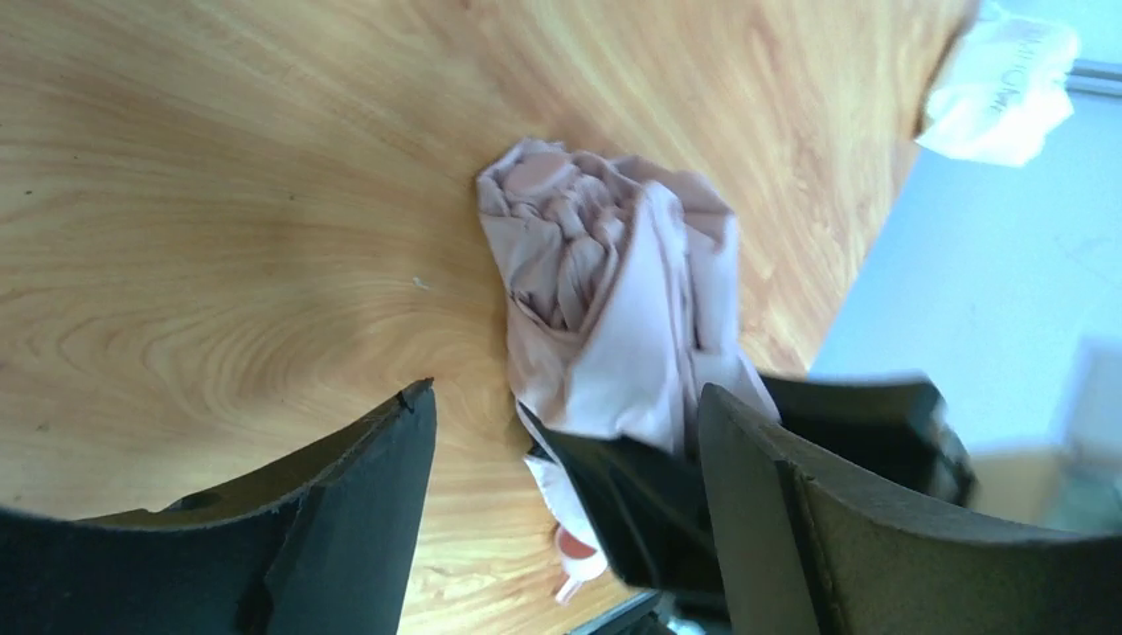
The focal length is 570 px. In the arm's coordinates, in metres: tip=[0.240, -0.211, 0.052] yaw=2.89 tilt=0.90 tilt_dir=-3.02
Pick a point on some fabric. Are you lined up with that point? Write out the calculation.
Fabric: pixel (609, 230)
Where the gripper would land if lowered straight down: (438, 316)
Gap right in the picture ≈ 0.028 m
Gap up in the picture ≈ 0.032 m
Picture right, in the arm's axes = (cos(yaw), sin(yaw)) = (cos(2.89), sin(2.89)) = (-0.969, 0.249)
Picture up, in the arm's axes = (-sin(yaw), cos(yaw)) = (-0.249, -0.969)
Move = gap right × picture right + gap up × picture up = 0.028 × (-0.969, 0.249) + 0.032 × (-0.249, -0.969) = (-0.035, -0.024) m
Target = tip + move = (0.240, -0.211) + (-0.035, -0.024) = (0.205, -0.235) m
Length of the move = √((-0.035)² + (-0.024)²) = 0.042 m
Lined up (within 0.02 m)? 0.042 ≥ 0.02, so no
